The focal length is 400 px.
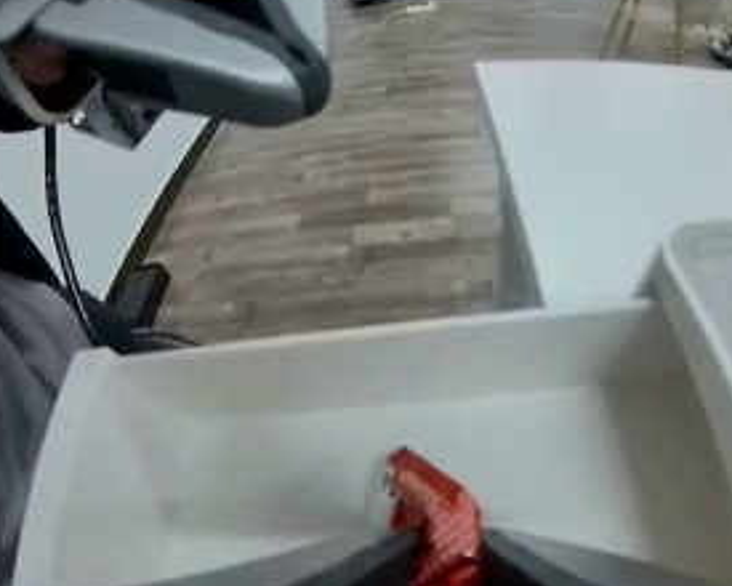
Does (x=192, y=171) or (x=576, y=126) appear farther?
(x=192, y=171)

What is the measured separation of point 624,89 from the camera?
310mm

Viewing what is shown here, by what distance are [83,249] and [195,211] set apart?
49.0 cm

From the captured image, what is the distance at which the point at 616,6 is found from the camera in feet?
8.408

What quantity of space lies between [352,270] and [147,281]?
0.716m

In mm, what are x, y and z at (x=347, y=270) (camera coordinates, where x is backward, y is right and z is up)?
(-1279, -59, 71)

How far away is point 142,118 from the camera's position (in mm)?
196

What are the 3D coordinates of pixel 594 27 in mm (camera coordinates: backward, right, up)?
(-2293, 1515, 1934)

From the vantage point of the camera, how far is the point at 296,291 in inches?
49.95

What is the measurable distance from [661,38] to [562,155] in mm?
3115

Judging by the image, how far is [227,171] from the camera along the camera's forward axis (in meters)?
1.819

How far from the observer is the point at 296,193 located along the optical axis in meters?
1.588

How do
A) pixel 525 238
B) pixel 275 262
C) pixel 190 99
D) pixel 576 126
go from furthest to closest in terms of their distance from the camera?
pixel 275 262 > pixel 576 126 > pixel 525 238 > pixel 190 99

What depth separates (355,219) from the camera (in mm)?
1420

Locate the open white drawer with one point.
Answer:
(251, 438)

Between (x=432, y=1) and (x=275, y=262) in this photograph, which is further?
(x=432, y=1)

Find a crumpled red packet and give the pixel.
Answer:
(440,544)

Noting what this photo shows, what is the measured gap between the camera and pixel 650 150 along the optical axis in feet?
0.815

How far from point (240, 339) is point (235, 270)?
0.304 meters
